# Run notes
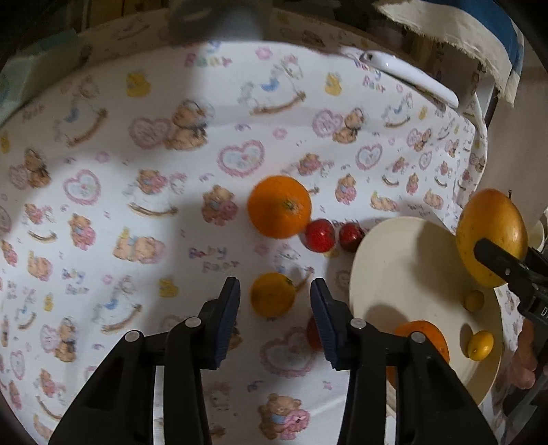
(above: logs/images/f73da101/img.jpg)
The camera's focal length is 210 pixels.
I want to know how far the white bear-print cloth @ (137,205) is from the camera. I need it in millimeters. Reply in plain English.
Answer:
Roughly 143 mm.
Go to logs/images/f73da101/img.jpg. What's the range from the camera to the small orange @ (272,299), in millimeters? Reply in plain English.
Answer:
Around 119 mm.
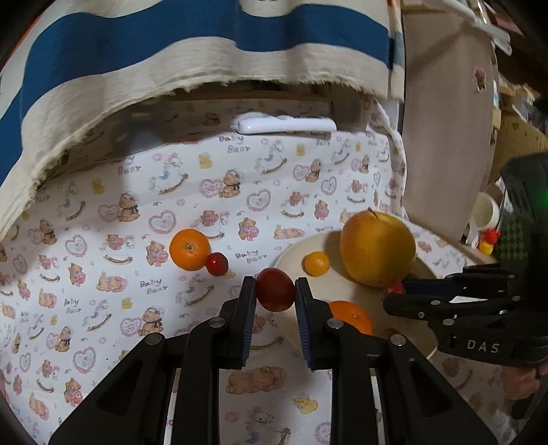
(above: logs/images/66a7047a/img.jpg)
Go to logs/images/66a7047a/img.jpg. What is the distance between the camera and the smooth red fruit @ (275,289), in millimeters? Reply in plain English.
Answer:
The camera is 116 mm from the smooth red fruit @ (275,289).
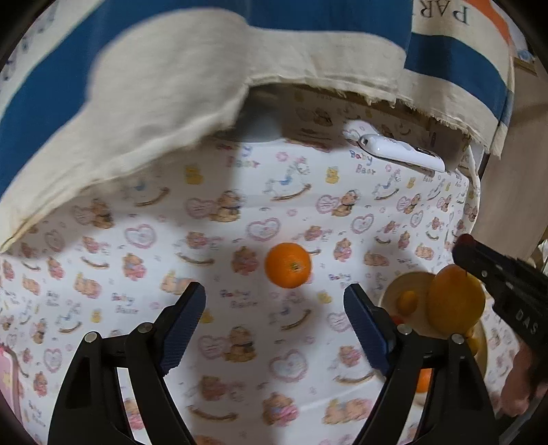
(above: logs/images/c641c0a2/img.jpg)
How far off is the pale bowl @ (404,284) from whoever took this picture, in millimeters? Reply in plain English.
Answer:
220 mm or so.
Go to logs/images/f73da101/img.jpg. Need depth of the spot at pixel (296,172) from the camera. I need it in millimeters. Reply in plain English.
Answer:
180 mm or so.
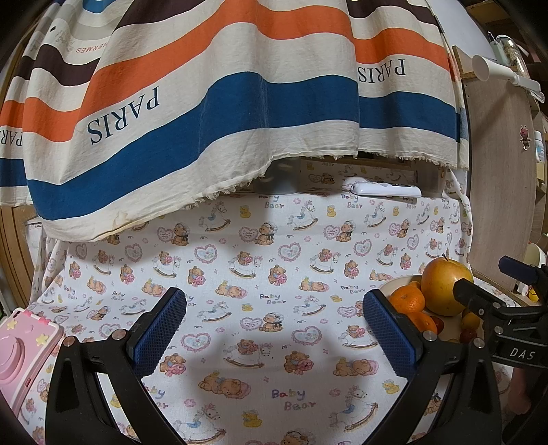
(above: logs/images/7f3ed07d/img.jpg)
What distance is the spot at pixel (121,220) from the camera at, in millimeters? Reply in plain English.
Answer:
It's roughly 223 mm from the lens.
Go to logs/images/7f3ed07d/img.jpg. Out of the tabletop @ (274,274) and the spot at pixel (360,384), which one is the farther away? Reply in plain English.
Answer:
The tabletop @ (274,274) is the farther one.
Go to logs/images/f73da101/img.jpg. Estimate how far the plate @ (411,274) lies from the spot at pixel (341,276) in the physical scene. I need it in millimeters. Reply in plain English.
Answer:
approx 69 mm
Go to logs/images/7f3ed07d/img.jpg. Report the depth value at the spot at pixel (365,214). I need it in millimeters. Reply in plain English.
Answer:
Close to 329 mm.
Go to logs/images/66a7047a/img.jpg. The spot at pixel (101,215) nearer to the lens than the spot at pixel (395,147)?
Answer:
Yes
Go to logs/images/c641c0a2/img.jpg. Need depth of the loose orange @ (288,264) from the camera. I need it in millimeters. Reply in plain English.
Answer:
Estimated at 212 mm.
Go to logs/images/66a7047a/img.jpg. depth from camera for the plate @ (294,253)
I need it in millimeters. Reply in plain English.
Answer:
It's 242 mm away.
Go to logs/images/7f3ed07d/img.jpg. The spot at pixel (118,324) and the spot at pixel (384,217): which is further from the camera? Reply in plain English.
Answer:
the spot at pixel (384,217)
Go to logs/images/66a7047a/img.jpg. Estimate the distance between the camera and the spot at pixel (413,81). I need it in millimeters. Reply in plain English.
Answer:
I'd estimate 277 mm.
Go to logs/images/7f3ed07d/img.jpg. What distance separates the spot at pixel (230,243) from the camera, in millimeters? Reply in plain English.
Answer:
316 mm, roughly.
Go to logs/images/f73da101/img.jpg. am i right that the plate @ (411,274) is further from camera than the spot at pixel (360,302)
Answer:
Yes
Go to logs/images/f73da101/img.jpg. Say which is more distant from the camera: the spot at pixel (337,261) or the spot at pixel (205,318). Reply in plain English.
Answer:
The spot at pixel (337,261) is further away.
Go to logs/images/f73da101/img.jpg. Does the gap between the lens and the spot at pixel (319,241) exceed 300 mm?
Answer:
No
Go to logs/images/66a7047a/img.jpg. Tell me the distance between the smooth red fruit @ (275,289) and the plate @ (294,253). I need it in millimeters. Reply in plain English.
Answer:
Roughly 129 mm.
